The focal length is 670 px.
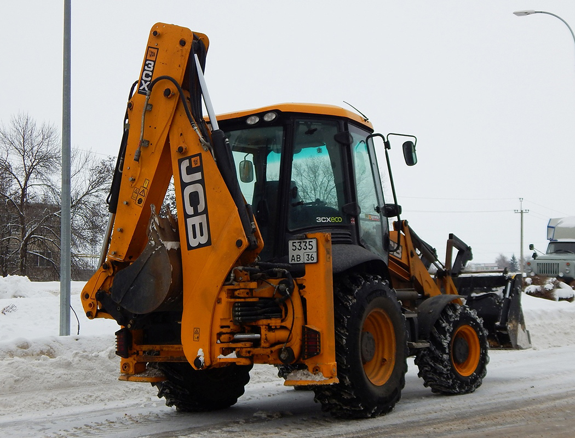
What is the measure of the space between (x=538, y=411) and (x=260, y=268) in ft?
10.2

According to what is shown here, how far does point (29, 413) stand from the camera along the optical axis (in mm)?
6668

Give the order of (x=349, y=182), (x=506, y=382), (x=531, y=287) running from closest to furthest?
1. (x=349, y=182)
2. (x=506, y=382)
3. (x=531, y=287)

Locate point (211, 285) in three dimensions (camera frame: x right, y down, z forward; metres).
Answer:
(-0.63, 0.54, 5.46)

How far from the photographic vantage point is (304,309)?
5.71 meters

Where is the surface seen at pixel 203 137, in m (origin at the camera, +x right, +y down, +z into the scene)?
(-0.73, -0.71, 5.79)

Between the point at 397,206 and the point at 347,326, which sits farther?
the point at 397,206

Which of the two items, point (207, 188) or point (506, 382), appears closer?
point (207, 188)

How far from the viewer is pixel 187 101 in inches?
235

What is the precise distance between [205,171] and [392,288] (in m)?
2.38

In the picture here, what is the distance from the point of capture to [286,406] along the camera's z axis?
23.4 feet

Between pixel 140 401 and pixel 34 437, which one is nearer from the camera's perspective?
pixel 34 437

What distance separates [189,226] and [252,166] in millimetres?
1225

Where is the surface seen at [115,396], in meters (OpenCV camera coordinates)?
(-1.97, 2.03, 7.63)

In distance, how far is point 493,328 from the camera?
905cm

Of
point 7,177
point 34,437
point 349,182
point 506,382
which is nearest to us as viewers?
point 34,437

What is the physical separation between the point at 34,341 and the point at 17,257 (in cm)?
2372

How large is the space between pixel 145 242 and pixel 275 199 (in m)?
1.30

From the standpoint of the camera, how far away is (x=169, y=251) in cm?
565

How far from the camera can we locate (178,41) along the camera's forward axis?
6.02m

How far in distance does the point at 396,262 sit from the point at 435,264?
1.05m

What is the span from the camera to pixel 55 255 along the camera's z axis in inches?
1201

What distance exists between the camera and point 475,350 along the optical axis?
322 inches
